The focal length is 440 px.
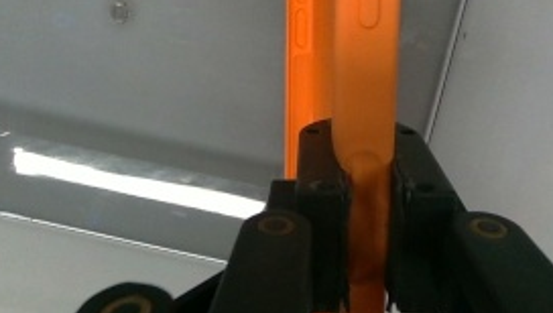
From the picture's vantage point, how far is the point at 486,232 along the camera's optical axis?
66 millimetres

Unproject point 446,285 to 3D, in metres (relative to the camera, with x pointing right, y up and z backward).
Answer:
(0.027, -0.020, -0.069)

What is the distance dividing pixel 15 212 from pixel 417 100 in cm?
15.3

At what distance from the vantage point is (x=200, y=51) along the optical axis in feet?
0.496

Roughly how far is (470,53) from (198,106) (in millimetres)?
95

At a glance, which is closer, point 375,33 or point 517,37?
point 375,33

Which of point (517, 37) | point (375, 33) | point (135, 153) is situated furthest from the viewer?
point (135, 153)

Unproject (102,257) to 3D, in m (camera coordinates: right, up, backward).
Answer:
(-0.065, -0.038, -0.175)

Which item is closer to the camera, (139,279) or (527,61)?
(527,61)

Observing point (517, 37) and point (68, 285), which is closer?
point (517, 37)

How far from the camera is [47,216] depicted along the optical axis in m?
0.173

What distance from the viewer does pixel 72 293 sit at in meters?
0.181

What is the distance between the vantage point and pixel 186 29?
15.0cm

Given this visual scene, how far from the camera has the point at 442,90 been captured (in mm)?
147

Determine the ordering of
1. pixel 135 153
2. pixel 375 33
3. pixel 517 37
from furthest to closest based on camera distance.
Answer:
pixel 135 153 > pixel 517 37 > pixel 375 33

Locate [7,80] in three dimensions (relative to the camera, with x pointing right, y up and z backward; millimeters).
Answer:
(-94, 27, -161)

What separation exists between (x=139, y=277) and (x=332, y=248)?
122 mm

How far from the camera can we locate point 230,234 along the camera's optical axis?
0.167m

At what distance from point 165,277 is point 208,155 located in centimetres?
5.1

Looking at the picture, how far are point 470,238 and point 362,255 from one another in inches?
0.86

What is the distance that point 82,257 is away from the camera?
176 mm

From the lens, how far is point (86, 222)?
0.172 meters

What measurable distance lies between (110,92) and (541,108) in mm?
151
